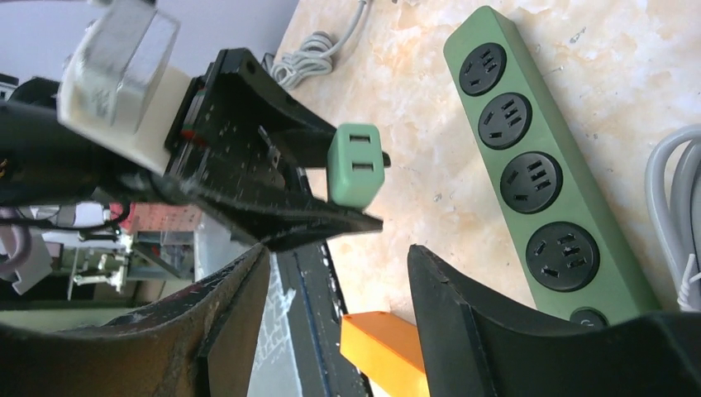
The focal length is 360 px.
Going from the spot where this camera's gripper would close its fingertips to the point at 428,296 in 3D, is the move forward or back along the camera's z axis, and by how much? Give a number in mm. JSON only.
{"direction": "back", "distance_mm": 35}

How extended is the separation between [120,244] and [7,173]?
10.587ft

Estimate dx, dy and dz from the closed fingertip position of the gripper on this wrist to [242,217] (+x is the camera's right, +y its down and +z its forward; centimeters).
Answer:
(-5.8, -1.1, 5.7)

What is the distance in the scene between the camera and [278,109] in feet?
0.707

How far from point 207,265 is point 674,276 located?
88.8 centimetres

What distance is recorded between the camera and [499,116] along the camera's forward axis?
0.224 m

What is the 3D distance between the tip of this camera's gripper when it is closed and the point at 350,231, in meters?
0.086

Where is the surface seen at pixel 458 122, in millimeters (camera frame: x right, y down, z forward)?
(88, -64, 292)

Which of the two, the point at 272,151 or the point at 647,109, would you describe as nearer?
the point at 647,109

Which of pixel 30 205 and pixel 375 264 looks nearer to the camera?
pixel 30 205

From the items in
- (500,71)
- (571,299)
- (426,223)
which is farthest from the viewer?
(426,223)

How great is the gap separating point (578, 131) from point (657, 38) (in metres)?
0.057

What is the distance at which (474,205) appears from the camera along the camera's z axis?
0.268 m

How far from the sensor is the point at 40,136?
178mm

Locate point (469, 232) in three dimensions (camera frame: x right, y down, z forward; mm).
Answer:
(89, 24, 269)

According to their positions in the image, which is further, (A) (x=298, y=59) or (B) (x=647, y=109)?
(A) (x=298, y=59)

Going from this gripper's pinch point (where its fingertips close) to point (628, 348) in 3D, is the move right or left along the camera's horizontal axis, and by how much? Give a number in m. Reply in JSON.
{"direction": "right", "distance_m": 0.035}

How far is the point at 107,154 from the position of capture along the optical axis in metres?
0.213

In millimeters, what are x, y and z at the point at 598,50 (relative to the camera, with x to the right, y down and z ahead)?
(148, -89, 211)

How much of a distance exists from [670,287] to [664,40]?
0.416 ft

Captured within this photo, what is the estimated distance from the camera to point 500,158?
8.80 inches

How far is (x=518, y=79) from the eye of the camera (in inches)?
8.64

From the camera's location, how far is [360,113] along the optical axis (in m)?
0.416

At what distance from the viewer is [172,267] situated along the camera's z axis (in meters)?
3.848

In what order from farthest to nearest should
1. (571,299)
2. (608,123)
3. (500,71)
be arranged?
1. (500,71)
2. (608,123)
3. (571,299)

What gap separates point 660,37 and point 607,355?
222 millimetres

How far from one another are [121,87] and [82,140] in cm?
8.0
